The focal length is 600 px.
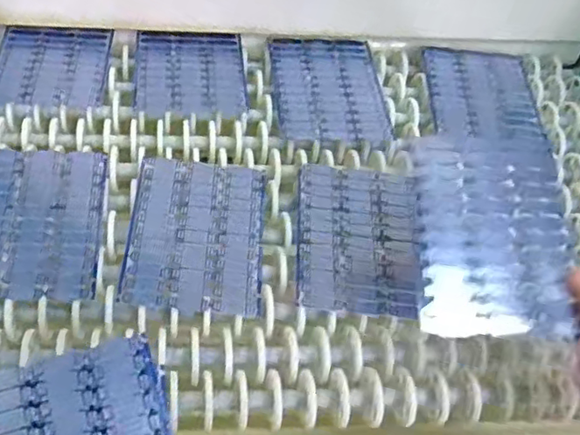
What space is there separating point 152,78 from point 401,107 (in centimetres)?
25.1

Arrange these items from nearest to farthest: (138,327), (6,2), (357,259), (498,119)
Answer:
(138,327) < (357,259) < (6,2) < (498,119)

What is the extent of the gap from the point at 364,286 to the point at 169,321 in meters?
0.155

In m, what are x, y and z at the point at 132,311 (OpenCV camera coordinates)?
(-0.117, 0.070, 0.436)

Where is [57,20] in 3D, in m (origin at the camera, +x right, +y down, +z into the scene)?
(-0.233, -0.197, 0.586)

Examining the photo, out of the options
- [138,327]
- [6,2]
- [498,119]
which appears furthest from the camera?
[498,119]

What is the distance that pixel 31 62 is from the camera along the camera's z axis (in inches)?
22.15

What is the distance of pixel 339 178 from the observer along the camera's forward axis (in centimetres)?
53.9

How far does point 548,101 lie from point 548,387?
0.314 meters

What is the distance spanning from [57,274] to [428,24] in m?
0.467

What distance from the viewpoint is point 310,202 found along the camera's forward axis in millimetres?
520

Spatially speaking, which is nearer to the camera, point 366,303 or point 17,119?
point 366,303

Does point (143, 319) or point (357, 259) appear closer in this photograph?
point (143, 319)

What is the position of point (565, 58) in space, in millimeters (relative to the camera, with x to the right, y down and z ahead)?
(305, -177, 722)

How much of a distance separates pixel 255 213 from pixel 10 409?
0.815ft

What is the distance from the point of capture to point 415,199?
53.4 cm

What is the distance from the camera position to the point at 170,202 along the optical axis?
494mm

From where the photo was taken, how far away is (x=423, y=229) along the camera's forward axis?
51.3 centimetres

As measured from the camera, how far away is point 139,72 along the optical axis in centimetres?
57.7

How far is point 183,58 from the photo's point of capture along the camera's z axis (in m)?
0.597

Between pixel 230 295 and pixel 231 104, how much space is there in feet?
0.674

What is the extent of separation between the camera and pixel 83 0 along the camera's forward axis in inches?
22.90
